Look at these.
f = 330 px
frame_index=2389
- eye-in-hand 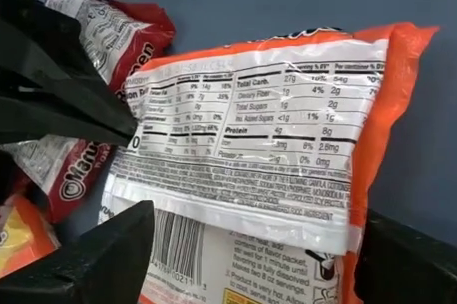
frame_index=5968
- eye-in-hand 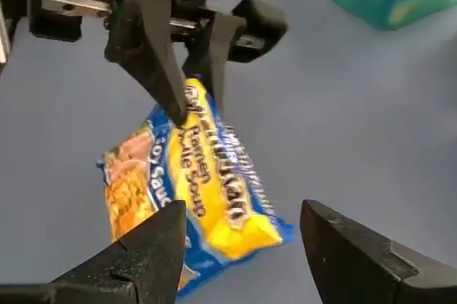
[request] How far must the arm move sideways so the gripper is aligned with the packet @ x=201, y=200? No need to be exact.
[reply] 21 millimetres to the left.
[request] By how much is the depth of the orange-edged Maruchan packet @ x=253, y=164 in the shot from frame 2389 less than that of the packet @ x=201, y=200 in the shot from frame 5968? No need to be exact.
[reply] 65 millimetres.
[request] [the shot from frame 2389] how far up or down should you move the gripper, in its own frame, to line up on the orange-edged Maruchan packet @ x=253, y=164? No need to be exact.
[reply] 18 millimetres up.
